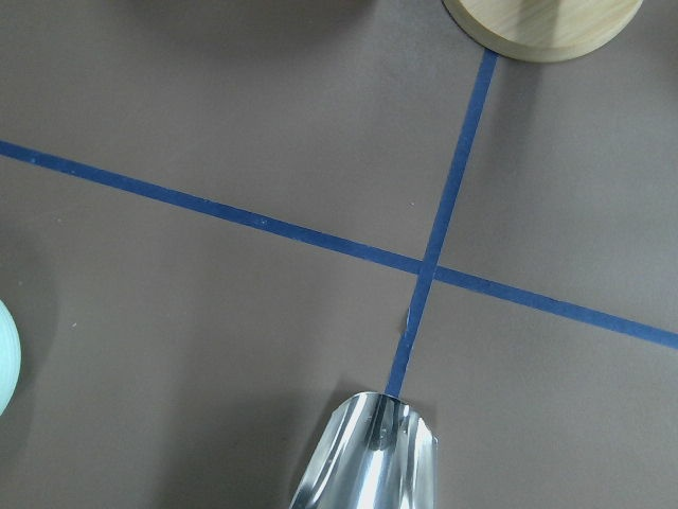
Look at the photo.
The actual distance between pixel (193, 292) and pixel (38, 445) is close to 0.153 meters.
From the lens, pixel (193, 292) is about 0.341 meters away.
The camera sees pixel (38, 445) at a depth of 0.341 meters.
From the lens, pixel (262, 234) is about 0.341 meters away.
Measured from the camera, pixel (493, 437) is 0.333 meters away.
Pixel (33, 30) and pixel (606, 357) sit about 0.463 meters from each other.
